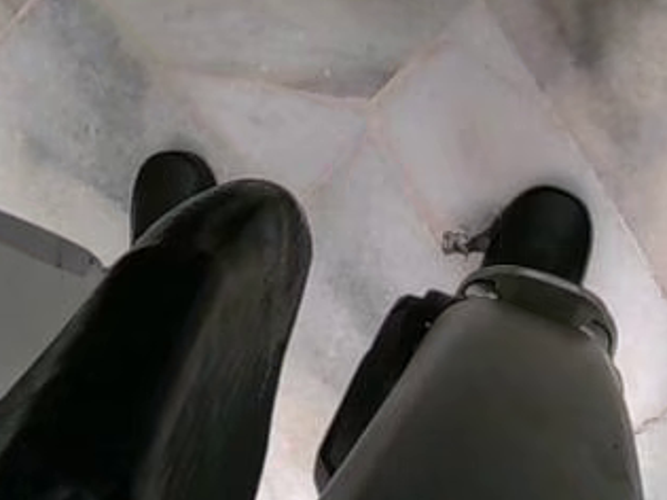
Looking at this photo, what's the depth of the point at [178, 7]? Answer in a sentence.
The camera is separated from the point at [178, 7] by 637 mm.
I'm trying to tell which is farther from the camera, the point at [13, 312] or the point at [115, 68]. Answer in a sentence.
Between the point at [13, 312] and the point at [115, 68], the one lying at greater depth is the point at [115, 68].
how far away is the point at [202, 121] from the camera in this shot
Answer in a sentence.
The depth of the point at [202, 121] is 647 mm.
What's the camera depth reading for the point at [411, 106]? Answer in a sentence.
Along the camera's viewing axis, the point at [411, 106] is 610 mm out.
